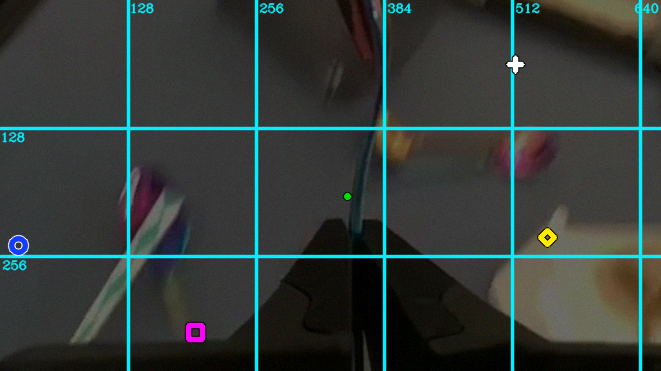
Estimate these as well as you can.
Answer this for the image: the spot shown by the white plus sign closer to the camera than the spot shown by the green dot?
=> no
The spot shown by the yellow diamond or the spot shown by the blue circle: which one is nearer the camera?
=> spot shown by the blue circle
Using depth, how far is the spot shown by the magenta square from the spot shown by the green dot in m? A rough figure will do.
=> 0.16
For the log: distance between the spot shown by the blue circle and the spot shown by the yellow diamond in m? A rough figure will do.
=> 0.33
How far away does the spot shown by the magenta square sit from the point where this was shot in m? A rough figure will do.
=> 0.29
